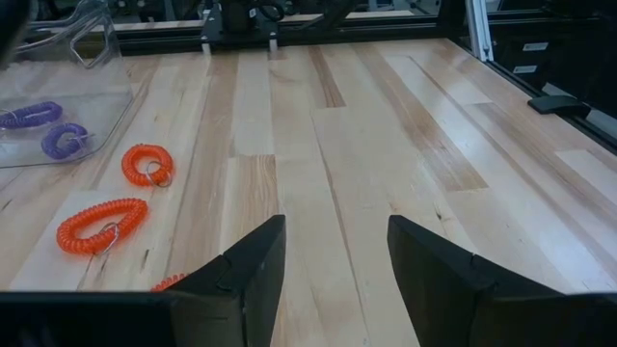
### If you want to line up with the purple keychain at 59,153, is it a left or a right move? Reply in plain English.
Relative to the end effector, the purple keychain at 59,153 falls on the left.

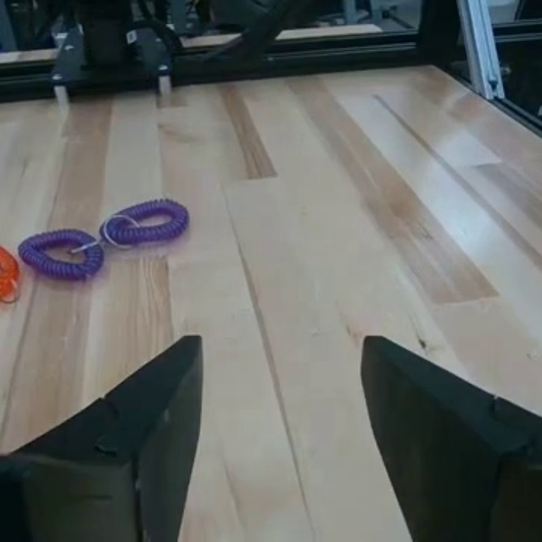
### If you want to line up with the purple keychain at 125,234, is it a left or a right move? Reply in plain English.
Relative to the end effector, the purple keychain at 125,234 falls on the left.

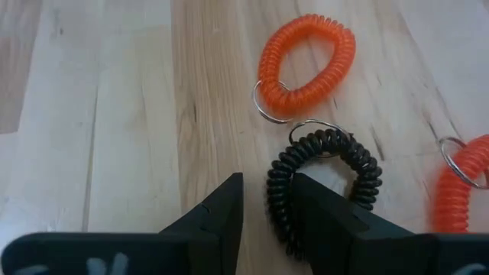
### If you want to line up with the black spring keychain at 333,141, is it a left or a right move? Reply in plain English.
Relative to the end effector, the black spring keychain at 333,141 falls on the right.

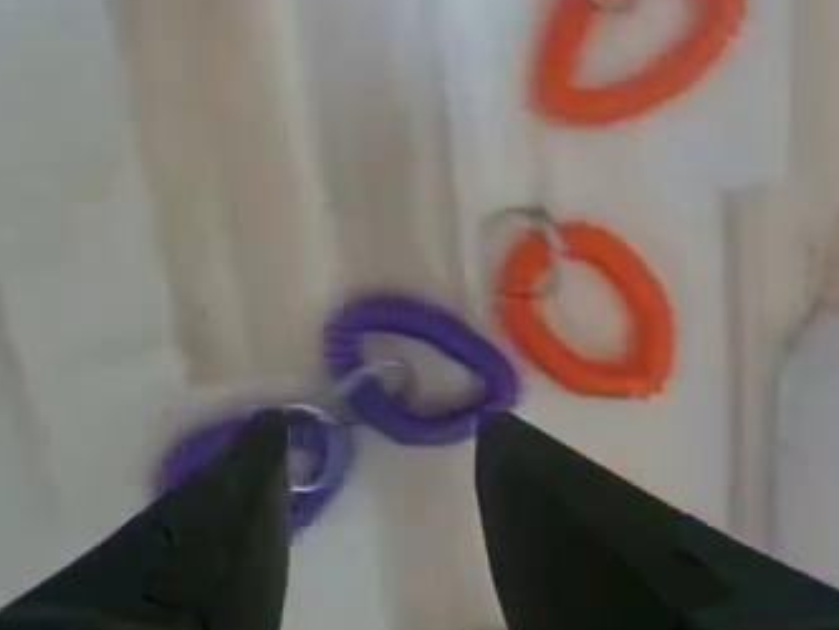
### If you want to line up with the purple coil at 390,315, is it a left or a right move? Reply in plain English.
Relative to the end effector, the purple coil at 390,315 falls on the right.

